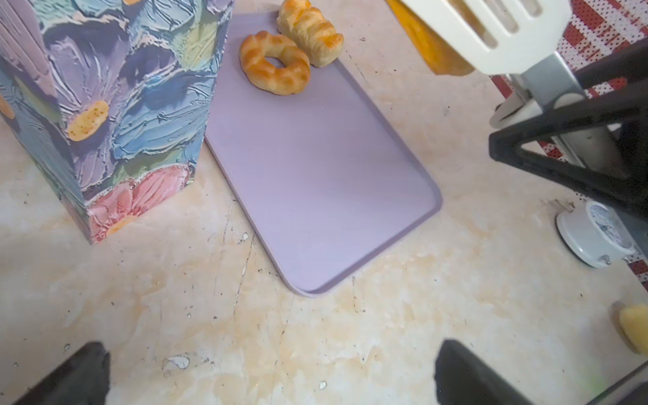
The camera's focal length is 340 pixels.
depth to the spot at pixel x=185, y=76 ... 20 cm.
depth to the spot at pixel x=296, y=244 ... 36 cm.
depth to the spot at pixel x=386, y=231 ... 42 cm.
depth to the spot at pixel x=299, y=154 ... 42 cm.
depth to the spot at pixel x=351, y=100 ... 51 cm.
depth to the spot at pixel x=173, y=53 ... 18 cm.
